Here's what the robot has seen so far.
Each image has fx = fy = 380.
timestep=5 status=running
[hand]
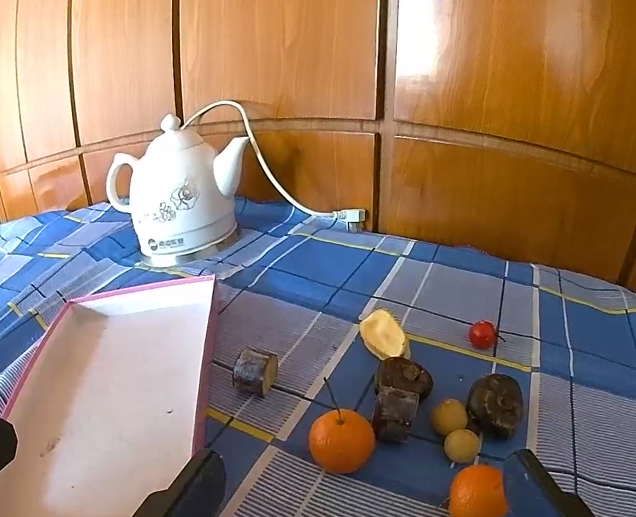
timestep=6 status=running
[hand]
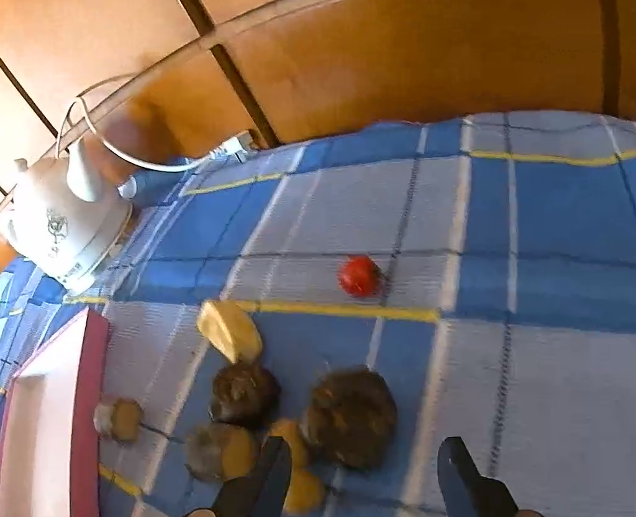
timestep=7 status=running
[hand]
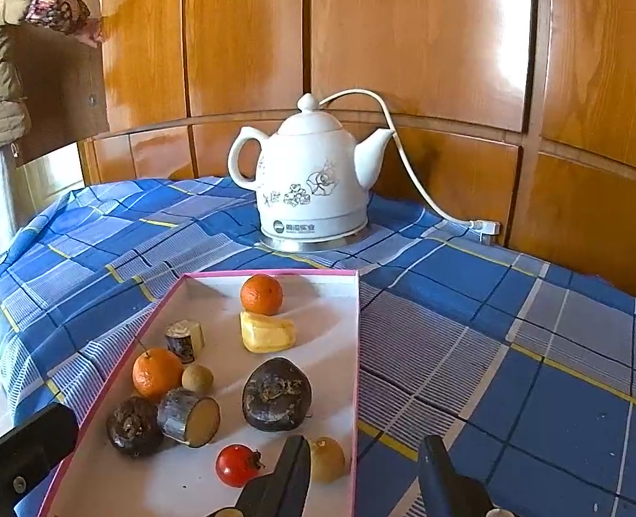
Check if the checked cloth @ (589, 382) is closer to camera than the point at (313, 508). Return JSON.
{"answer": false}
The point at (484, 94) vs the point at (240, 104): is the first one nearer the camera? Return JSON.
{"answer": true}
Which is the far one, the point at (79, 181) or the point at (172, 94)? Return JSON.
{"answer": "point at (79, 181)"}
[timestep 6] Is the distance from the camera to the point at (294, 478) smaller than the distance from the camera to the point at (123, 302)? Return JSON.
{"answer": true}
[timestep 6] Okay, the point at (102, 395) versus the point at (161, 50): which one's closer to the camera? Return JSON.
{"answer": "point at (102, 395)"}
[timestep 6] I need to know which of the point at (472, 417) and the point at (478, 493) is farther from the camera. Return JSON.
{"answer": "point at (472, 417)"}
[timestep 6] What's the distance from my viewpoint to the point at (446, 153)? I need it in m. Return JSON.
{"answer_m": 0.30}
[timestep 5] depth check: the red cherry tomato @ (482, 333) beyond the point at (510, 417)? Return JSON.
{"answer": true}
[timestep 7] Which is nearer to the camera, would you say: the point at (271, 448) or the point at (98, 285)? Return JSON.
{"answer": "point at (271, 448)"}
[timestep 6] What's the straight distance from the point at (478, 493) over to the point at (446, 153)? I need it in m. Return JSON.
{"answer_m": 0.28}
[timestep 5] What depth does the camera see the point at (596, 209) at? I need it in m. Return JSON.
{"answer_m": 0.42}
